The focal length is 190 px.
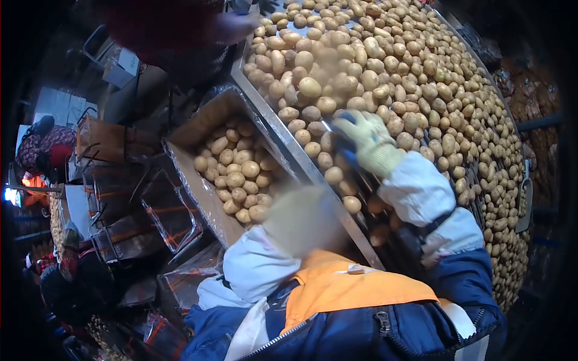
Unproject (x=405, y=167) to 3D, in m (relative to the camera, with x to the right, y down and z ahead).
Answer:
(0.190, -0.016, 0.262)

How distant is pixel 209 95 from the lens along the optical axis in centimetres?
42.2

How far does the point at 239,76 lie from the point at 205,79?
0.393m

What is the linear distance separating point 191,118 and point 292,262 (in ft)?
1.409

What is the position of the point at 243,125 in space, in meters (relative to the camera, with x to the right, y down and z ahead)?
(-0.143, -0.162, 0.548)

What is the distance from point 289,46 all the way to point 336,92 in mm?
193

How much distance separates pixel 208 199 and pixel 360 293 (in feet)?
1.456

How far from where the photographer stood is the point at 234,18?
31.4 cm

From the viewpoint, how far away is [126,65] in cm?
94.4

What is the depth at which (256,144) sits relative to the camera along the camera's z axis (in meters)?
0.562

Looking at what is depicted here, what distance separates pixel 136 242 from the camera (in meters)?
0.750

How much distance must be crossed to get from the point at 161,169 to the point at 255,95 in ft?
1.547

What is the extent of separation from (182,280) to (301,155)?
2.666ft

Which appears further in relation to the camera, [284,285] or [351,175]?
[351,175]

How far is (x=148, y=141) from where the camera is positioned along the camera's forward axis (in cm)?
66.1

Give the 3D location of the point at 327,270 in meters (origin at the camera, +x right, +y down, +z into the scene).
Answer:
(0.070, 0.171, 0.304)

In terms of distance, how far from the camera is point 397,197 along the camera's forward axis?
284 millimetres

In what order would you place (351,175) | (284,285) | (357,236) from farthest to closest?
(351,175) > (357,236) > (284,285)

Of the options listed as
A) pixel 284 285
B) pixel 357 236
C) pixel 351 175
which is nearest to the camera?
pixel 284 285

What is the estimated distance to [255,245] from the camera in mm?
294

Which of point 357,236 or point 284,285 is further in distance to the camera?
point 357,236

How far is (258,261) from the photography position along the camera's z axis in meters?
0.274
